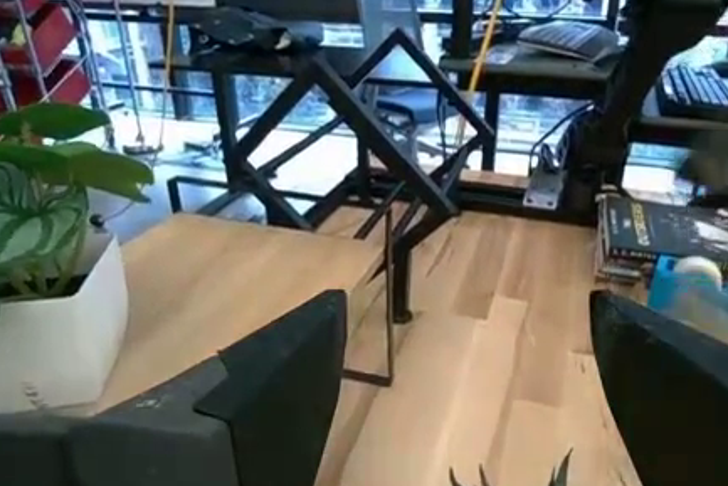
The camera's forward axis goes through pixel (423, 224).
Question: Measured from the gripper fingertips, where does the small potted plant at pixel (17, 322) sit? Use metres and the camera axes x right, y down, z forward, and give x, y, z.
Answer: -0.225, 0.032, 0.175

